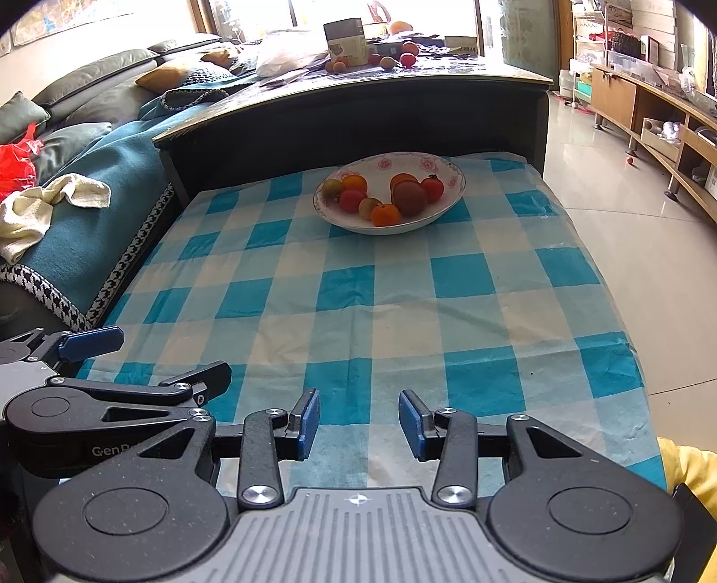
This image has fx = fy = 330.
Of the surface at <606, 296> and the surface at <276, 241>, the more remote from the camera is the surface at <276, 241>.
The surface at <460, 154> sits 454 mm from the camera.
Between the surface at <606, 296> and the surface at <604, 227>, the distance is 710 mm.
